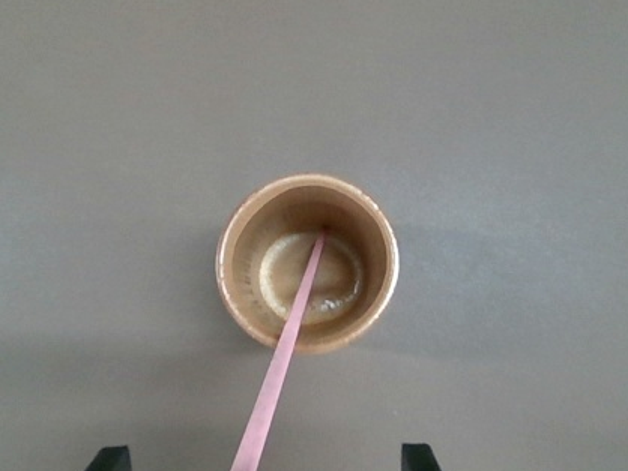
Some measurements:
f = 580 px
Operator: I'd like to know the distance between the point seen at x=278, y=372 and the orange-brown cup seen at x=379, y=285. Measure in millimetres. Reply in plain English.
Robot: 66 millimeters
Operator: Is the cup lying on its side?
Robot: No, it's standing upright.
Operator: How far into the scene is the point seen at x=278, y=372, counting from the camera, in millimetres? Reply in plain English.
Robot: It's about 225 millimeters away.
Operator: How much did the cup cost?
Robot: Can't tell from the photo.
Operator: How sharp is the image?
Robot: Slightly soft and grainy.
